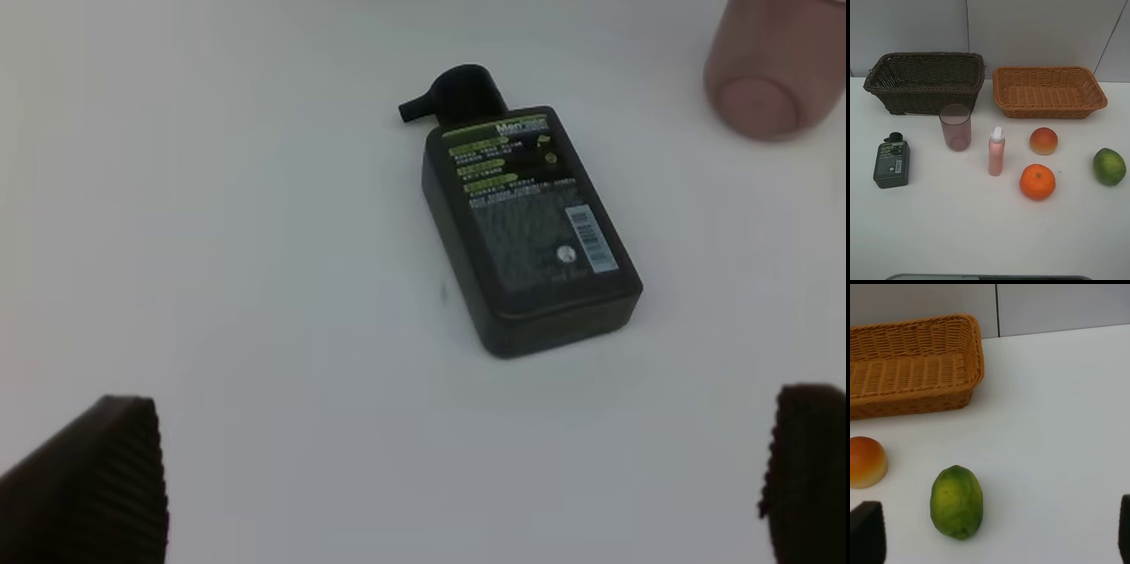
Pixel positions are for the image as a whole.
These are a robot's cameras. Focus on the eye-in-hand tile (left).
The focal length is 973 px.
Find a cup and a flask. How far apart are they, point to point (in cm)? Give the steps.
Cup: at (805, 20), depth ≈ 41.2 cm
Flask: at (526, 223), depth ≈ 39.7 cm
Offset in the image plane ≈ 14.5 cm
Depth offset = 41.2 - 39.7 = 1.5 cm
Straight-line distance = √(offset in the image plane² + depth offset²) = √(14.5² + 1.5²) = 14.6 cm
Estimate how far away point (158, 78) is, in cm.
48.3
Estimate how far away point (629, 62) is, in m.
0.511
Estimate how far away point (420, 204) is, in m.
0.446
